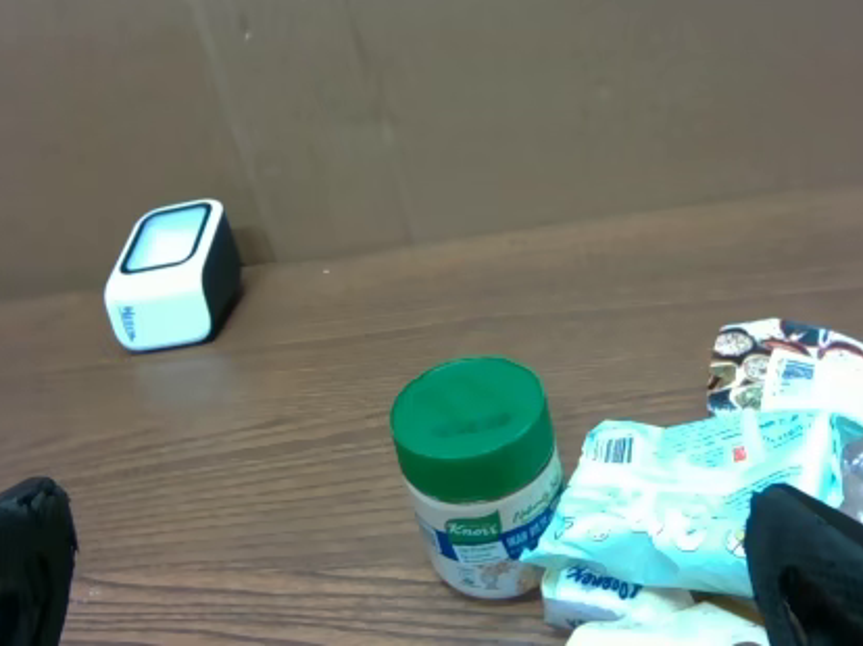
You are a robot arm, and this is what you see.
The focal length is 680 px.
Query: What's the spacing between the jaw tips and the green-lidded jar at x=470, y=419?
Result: ~17.8 cm.
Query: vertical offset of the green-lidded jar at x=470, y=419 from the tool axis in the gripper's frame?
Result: 9.6 cm down.
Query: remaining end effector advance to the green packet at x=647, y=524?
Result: ~11.0 cm.
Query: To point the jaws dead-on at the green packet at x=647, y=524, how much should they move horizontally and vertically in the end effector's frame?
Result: 7.9 cm right; 11.3 cm down.
